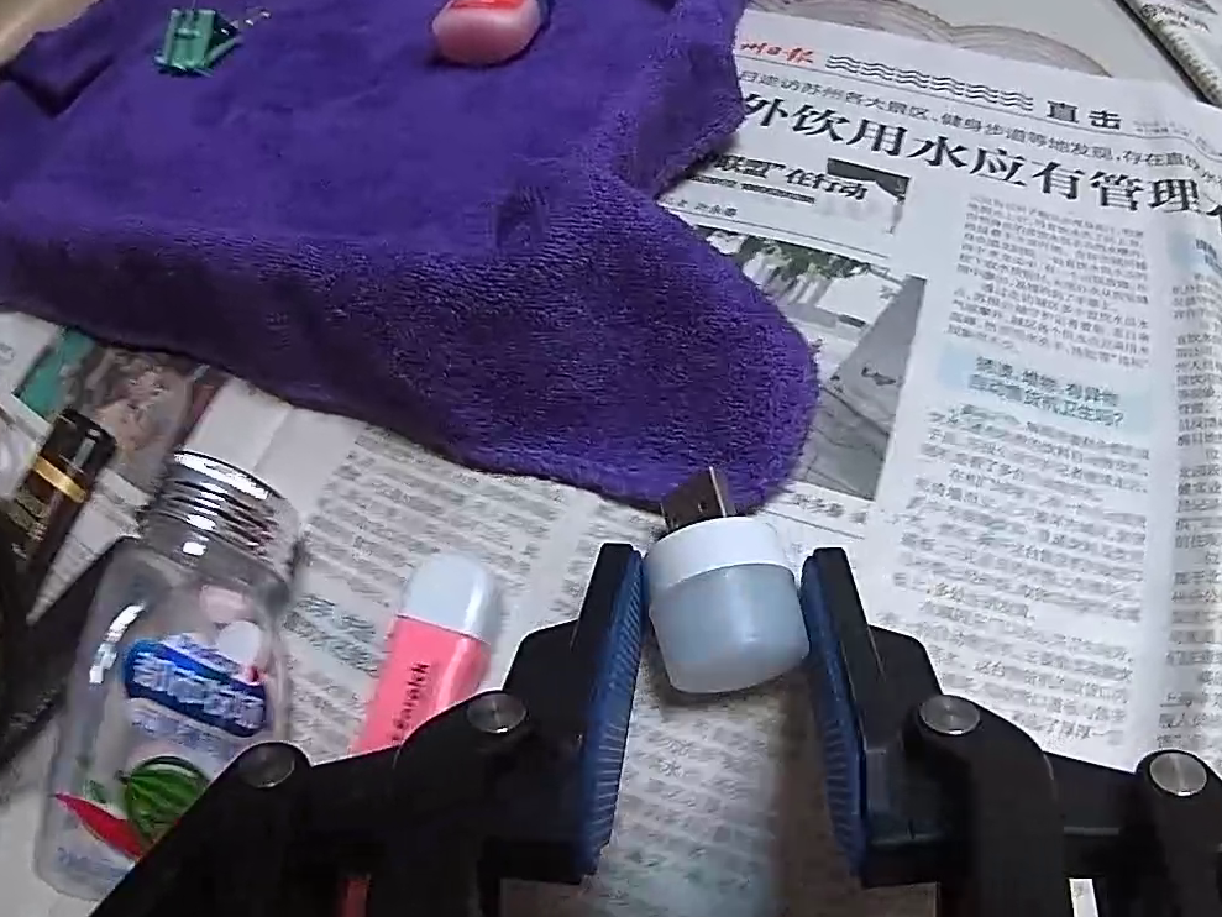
**Question:** I'd like to know the width of the small white USB light.
**Answer:** 0.9 inches.

**Question:** What depth would a depth sensor at the camera report for the pink highlighter?
**Answer:** 4.4 inches.

**Question:** How far apart, point to point, are the pink highlighter at [431, 648] and the small white USB light at [723, 621]?
**Answer:** 1.9 inches.

